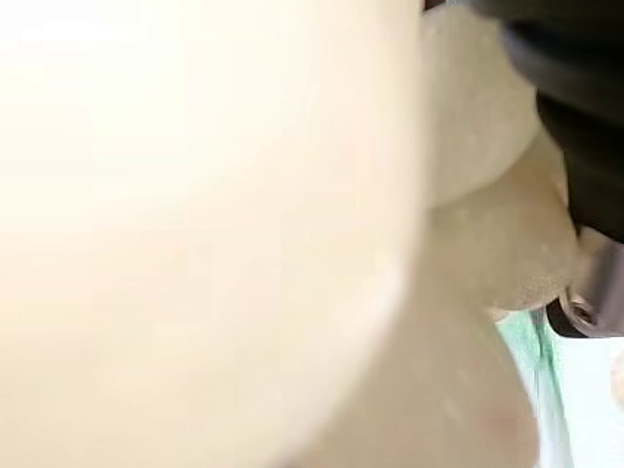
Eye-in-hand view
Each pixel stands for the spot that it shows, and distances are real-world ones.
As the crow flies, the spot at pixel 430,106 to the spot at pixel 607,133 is 3 cm.
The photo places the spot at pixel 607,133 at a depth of 7 cm.
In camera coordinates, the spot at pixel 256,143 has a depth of 7 cm.
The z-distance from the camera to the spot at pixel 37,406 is 8 cm.
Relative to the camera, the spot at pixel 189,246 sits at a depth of 7 cm.
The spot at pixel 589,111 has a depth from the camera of 7 cm.
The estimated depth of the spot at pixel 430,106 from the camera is 8 cm.
